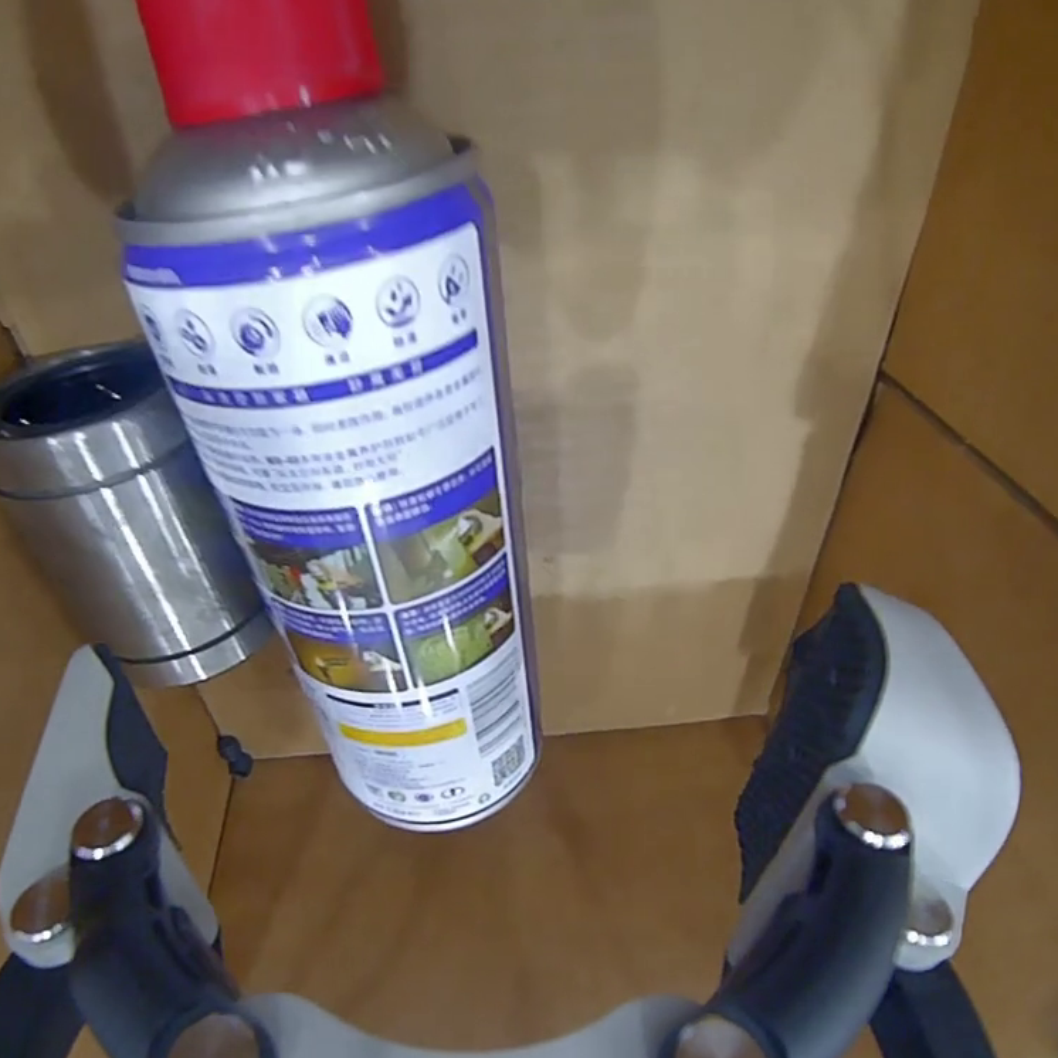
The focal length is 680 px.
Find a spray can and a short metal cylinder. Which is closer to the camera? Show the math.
Spray can: pixel (329, 451), depth ≈ 10.8 cm
Short metal cylinder: pixel (111, 516), depth ≈ 13.6 cm
Depths: 10.8 < 13.6
Closer: spray can
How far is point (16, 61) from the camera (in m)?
0.121
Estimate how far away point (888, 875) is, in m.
0.070
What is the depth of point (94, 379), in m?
0.153
